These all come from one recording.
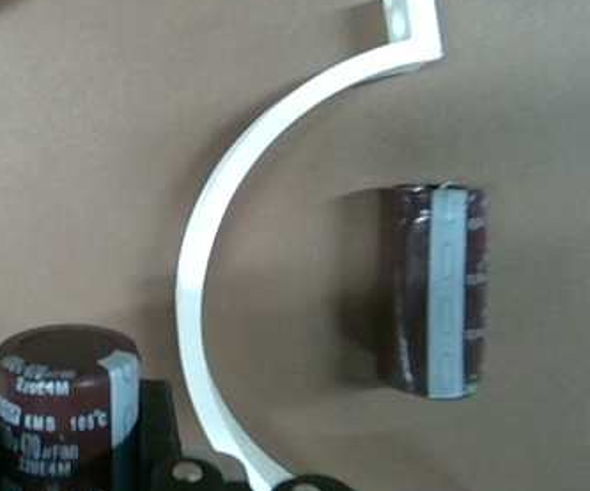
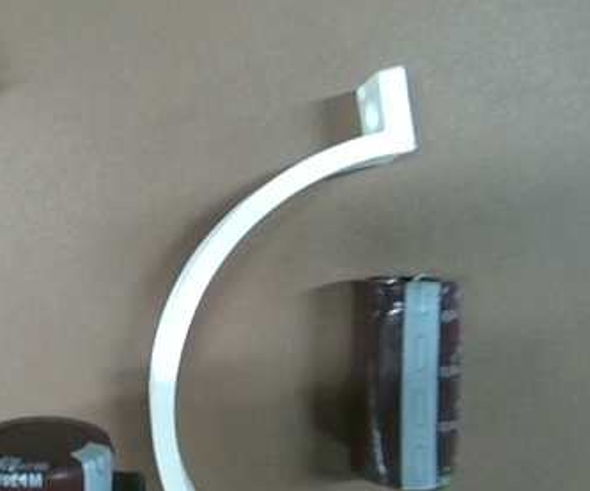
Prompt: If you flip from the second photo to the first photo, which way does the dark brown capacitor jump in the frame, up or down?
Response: up

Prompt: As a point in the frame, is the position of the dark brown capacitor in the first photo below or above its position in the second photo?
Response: above

